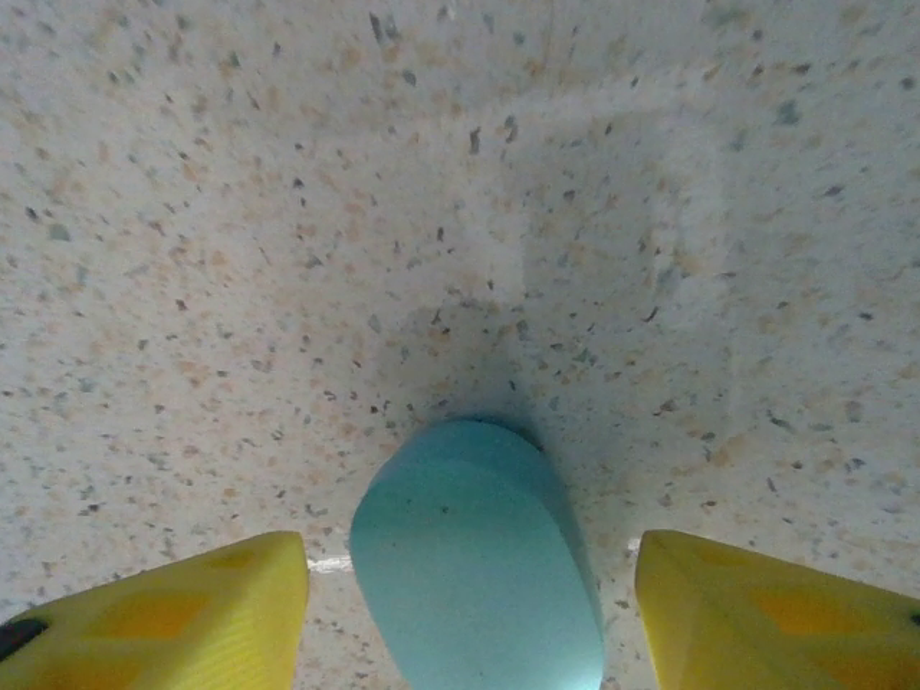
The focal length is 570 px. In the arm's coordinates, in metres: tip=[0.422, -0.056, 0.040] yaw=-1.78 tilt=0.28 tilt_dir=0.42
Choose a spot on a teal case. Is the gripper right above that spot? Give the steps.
Teal case: pixel (475, 577)
Going straight down, the gripper lands at: (470, 559)
Error right in the picture ≈ 0.002 m
Error up in the picture ≈ -0.003 m
Picture right, in the arm's axes = (cos(yaw), sin(yaw)) = (cos(-1.78), sin(-1.78)) = (-0.208, -0.978)
Picture up, in the arm's axes = (-sin(yaw), cos(yaw)) = (0.978, -0.208)
Move = error right × picture right + error up × picture up = 0.002 × (-0.208, -0.978) + (-0.003) × (0.978, -0.208) = (-0.003, -0.001) m
Target = tip + move = (0.422, -0.056) + (-0.003, -0.001) = (0.419, -0.057) m
Distance to move = √((-0.003)² + (-0.001)²) = 0.003 m
Lined up (within 0.02 m)? 0.003 < 0.02, so yes
